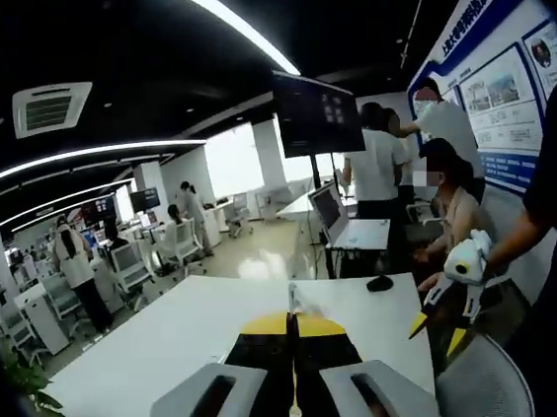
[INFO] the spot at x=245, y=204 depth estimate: 4.8 m
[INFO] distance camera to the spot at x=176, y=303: 0.9 m
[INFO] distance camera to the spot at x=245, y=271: 2.8 m
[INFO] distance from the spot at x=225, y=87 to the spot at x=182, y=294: 3.4 m
